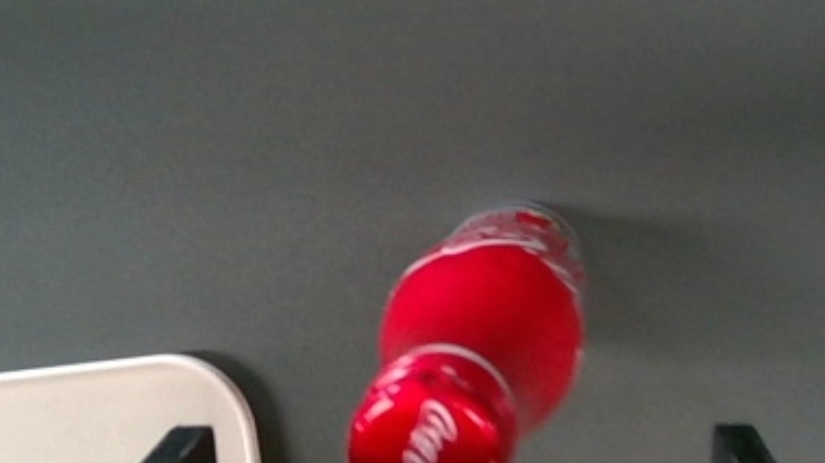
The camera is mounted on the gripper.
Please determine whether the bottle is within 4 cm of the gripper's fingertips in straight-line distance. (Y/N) Y
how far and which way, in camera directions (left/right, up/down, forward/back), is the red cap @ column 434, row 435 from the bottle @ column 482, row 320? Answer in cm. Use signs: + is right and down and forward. [-0.6, 1.1, -3.4]
